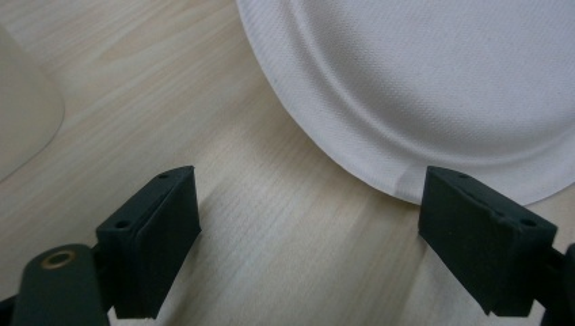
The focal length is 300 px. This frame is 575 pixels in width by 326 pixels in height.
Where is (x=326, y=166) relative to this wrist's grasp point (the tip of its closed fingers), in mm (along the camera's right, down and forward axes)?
(7, -6, 10)

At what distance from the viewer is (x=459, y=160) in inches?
4.17

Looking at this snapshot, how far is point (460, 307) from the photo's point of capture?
0.328 feet

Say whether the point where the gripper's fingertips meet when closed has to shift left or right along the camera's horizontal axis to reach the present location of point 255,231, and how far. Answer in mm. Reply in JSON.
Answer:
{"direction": "left", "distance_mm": 21}

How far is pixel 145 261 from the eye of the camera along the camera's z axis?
6.2 cm

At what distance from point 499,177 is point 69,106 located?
0.180 meters

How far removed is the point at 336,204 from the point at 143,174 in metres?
0.078

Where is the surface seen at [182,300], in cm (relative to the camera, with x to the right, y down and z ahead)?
(-3.4, 4.5, 9.6)

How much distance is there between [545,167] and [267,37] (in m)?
0.121

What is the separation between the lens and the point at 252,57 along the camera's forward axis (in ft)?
0.497

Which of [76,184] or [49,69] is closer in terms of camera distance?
[76,184]

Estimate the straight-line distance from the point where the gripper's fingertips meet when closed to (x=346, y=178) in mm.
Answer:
17

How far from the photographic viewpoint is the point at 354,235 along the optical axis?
0.110m

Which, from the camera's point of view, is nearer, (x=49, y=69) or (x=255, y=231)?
(x=255, y=231)

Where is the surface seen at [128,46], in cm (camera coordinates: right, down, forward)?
(-8.2, -6.0, 15.0)

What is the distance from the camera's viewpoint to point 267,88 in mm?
142

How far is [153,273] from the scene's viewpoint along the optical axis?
2.58 inches

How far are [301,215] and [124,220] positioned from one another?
65 millimetres

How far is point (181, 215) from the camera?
0.078 meters

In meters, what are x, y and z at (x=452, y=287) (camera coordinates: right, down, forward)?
(0.058, 0.044, 0.103)

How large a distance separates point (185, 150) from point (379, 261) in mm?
88

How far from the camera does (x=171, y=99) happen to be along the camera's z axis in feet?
0.444

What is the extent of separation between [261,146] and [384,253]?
6.4cm

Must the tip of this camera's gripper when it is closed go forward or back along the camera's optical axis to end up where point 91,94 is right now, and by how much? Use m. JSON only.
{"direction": "forward", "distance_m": 0.021}

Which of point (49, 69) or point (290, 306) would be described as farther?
point (49, 69)
